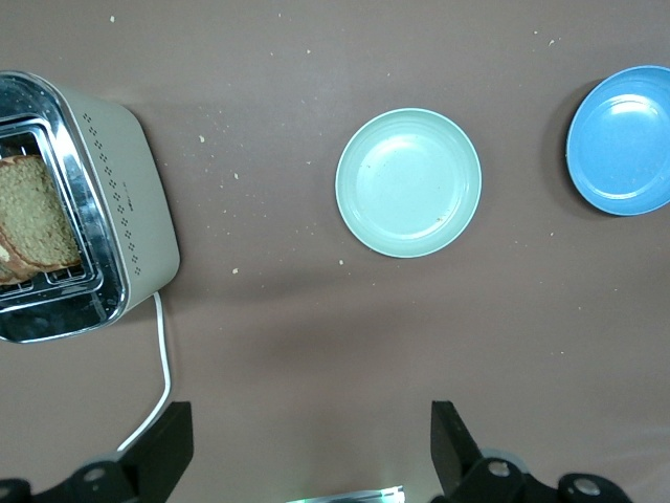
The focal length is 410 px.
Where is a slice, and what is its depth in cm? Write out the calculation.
Pixel: (38, 243)
Opposite edges: (10, 157), (43, 272)
Size in pixels = √((43 - 10)² + (272 - 157)²) = 120 px
Real size ≈ 10.4 cm
Distance from the camera = focal length · real size / size in pixels = 410 · 10.4 / 120 = 35.5 cm
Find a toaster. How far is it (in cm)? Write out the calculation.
Pixel: (91, 146)
Opposite edges: (90, 96), (90, 330)
Size in pixels = 330 - 96 = 234 px
Real size ≈ 23.8 cm
Distance from the camera = focal length · real size / size in pixels = 410 · 23.8 / 234 = 41.7 cm
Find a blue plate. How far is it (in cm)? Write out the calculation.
Pixel: (618, 154)
Opposite edges: (618, 72), (618, 214)
Size in pixels = 214 - 72 = 142 px
Real size ≈ 18.9 cm
Distance from the camera = focal length · real size / size in pixels = 410 · 18.9 / 142 = 54.6 cm
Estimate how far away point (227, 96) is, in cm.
53.1
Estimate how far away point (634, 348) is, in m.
0.636
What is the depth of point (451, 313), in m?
0.608
